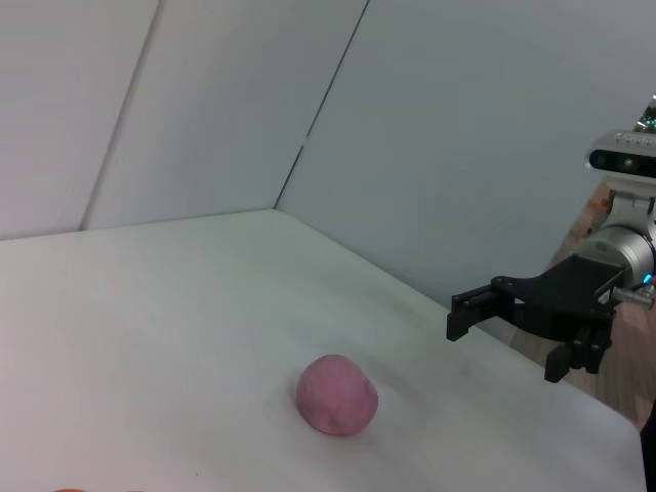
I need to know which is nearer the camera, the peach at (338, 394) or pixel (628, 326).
The peach at (338, 394)
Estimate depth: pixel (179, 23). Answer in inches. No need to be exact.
22 inches
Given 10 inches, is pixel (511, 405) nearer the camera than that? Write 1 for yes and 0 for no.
0
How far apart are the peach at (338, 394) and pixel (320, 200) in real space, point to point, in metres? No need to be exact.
0.50 metres
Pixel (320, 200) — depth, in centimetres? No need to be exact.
92 centimetres
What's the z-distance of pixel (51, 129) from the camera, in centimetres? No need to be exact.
51 centimetres
